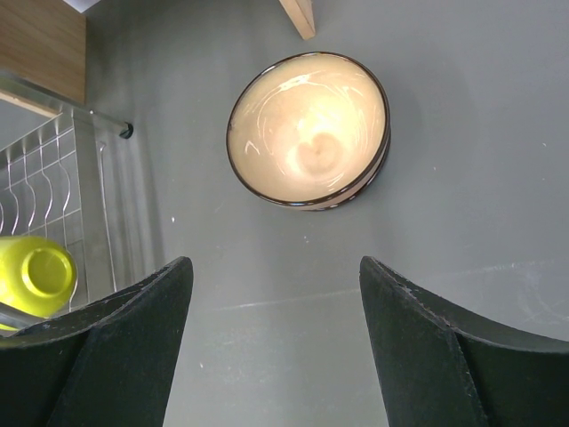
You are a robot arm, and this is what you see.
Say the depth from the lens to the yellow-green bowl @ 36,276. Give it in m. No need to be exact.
0.38 metres.
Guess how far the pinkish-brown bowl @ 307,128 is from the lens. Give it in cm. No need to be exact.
32 centimetres.
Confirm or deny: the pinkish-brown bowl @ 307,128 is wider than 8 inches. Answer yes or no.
No.
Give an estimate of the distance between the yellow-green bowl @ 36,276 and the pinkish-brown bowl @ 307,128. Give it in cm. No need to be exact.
34 centimetres.
